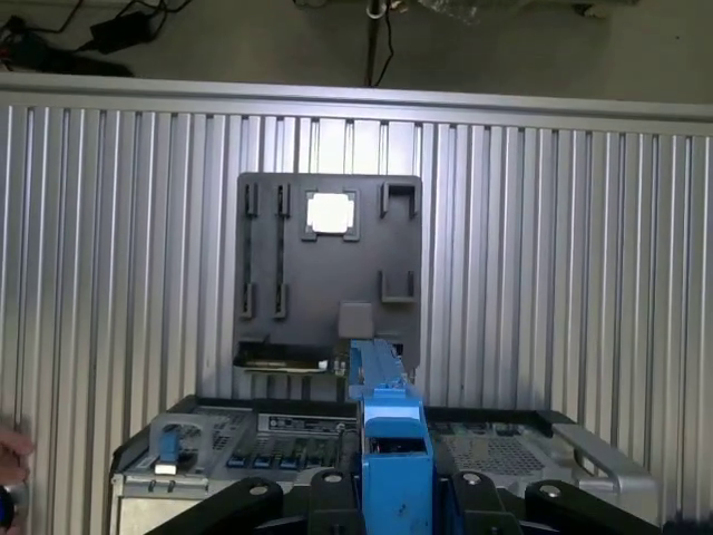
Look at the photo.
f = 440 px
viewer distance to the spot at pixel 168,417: 0.353m
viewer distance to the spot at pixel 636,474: 0.336m
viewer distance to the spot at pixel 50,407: 0.484m
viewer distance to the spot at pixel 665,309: 0.505m
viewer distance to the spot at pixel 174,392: 0.486m
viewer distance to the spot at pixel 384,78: 1.357m
